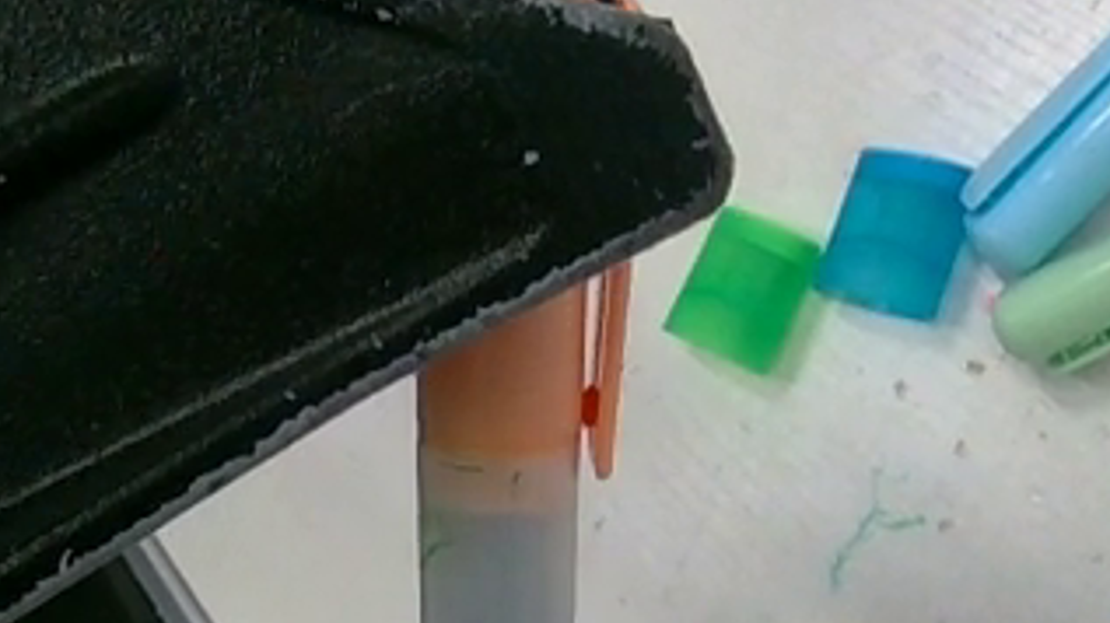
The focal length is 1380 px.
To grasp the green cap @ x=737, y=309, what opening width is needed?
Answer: 24 millimetres
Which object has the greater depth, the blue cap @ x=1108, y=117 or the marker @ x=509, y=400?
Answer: the blue cap
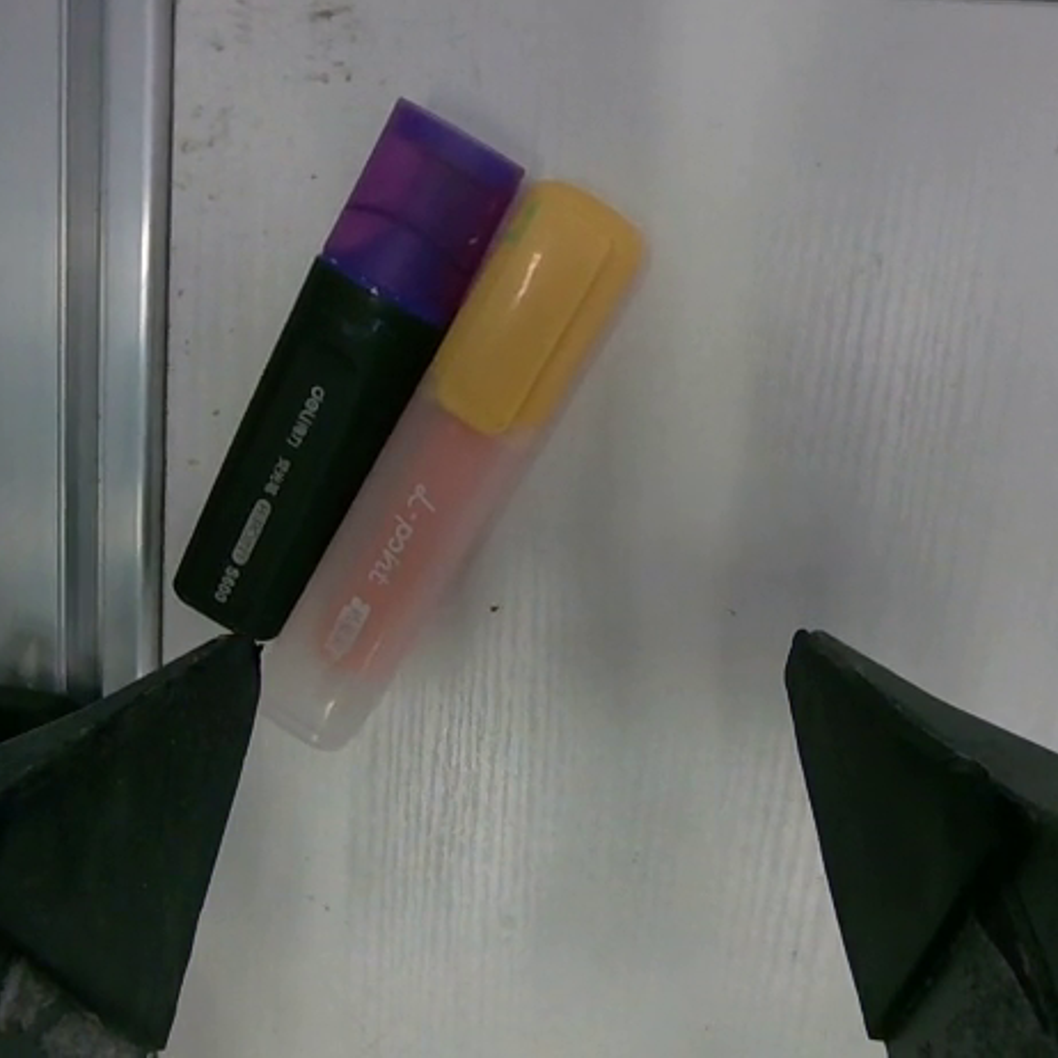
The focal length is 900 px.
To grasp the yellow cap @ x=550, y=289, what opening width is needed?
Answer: 23 millimetres
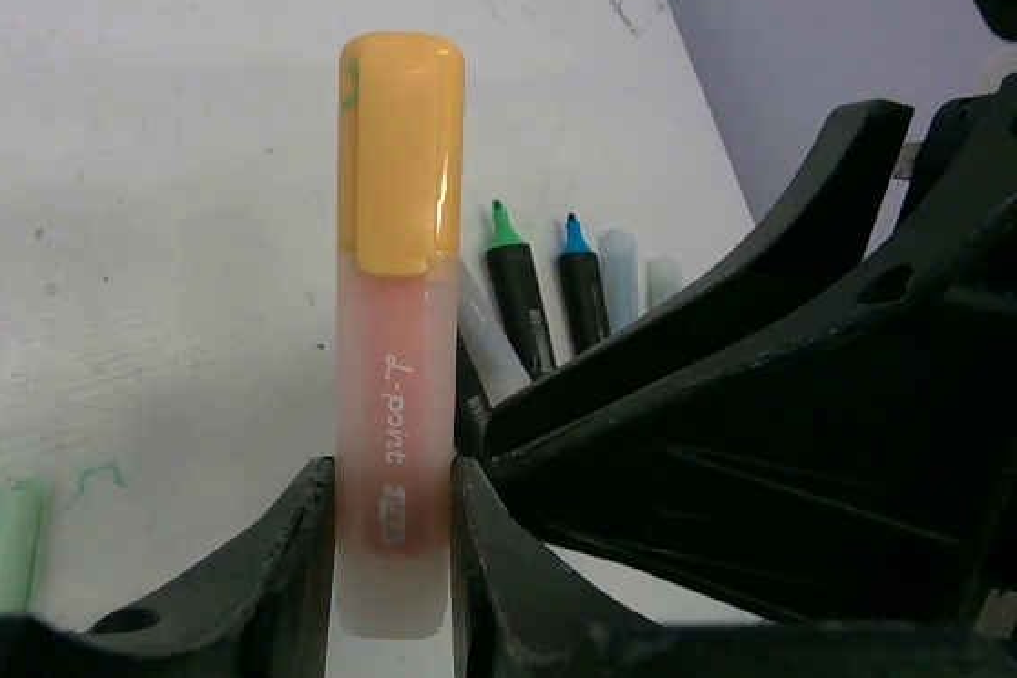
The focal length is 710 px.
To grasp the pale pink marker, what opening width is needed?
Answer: 22 millimetres
